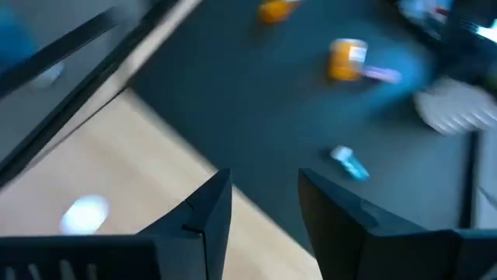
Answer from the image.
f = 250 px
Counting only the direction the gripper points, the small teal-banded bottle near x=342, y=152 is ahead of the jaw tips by 30.2 centimeters.
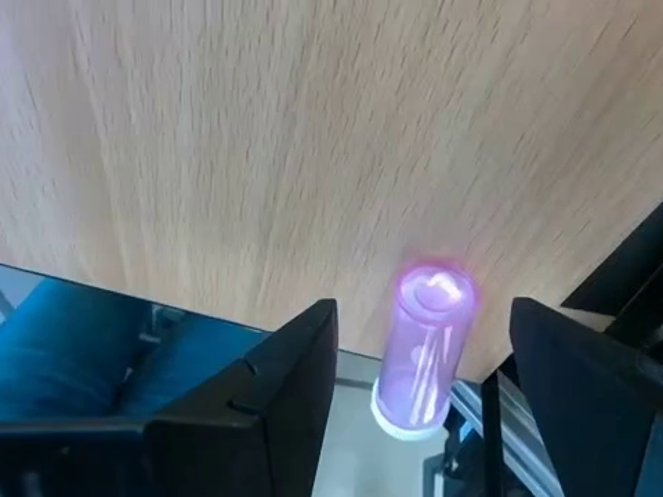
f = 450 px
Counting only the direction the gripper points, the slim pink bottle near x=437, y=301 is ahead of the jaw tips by 1.8 centimeters.
